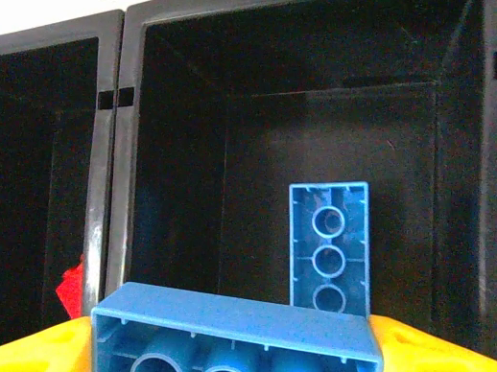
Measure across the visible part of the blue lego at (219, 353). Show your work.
True size ≈ 6.1 cm
Edge pixels: (94, 353), (380, 353)
Size in the image = 380 − 94 = 286 px
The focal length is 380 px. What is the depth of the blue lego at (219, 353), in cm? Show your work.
Depth = focal length × true size / size in the image = 380 × 6.1 / 286 = 8.1 cm
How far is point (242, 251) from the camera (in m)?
0.188
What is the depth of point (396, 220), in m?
0.163
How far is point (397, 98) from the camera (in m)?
0.167
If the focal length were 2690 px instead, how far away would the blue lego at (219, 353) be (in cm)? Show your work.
Depth = focal length × true size / size in the image = 2690 × 6.1 / 286 = 57.4 cm
